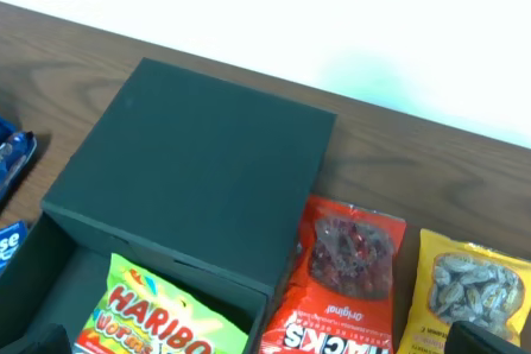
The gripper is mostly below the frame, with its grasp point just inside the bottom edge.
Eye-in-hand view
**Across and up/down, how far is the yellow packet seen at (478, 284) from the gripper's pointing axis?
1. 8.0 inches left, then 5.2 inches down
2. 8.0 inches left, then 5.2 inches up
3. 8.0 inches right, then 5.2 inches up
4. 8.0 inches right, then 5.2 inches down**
4

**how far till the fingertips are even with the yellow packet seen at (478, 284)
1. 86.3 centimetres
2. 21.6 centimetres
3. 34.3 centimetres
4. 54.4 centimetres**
2

